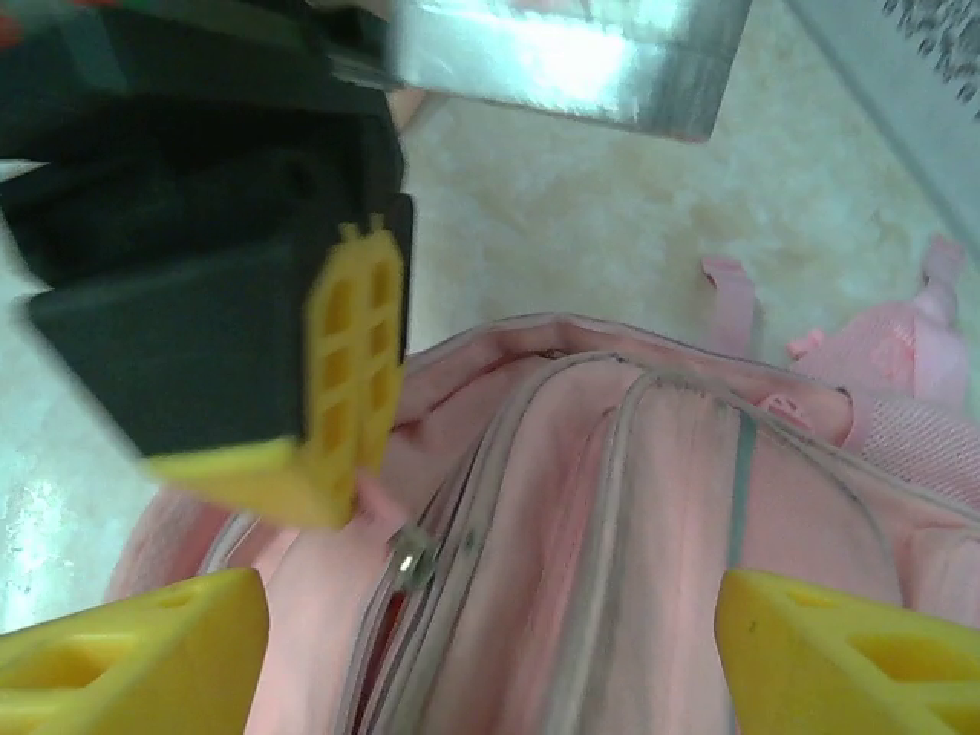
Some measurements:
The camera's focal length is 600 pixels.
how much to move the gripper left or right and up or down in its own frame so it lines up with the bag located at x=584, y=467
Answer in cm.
2.9 centimetres right and 3.6 centimetres down
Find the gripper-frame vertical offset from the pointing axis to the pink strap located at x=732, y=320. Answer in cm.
5.5 centimetres down
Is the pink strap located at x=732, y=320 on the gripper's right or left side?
right
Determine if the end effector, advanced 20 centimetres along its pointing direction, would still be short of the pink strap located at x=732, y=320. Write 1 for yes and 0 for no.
1
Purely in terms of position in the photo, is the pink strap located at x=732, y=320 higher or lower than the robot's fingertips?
higher
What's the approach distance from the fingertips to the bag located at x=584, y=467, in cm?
8.8 centimetres
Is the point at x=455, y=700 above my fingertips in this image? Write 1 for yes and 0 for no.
0
